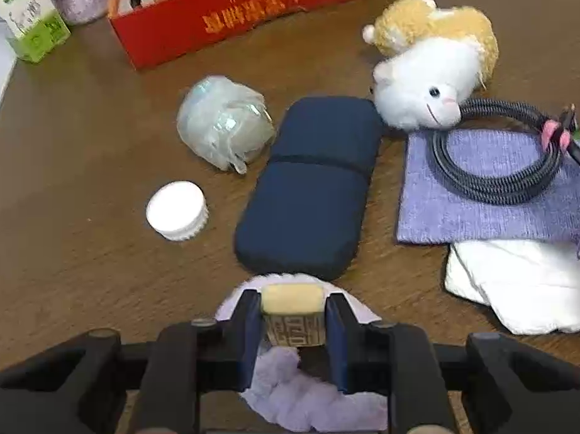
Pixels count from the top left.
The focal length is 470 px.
Question: In metres, what is the displacement from the camera's optical center to the white ribbed lid? Use the axes x right, y up, z forward.
Answer: [-0.080, -0.017, 0.312]

